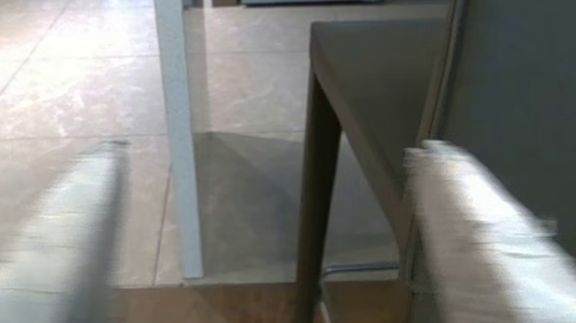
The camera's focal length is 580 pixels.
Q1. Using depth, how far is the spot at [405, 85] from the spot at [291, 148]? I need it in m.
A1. Approximately 1.00 m

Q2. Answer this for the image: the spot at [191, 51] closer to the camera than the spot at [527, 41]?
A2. No

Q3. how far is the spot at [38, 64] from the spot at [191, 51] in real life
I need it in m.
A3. Approximately 1.34 m

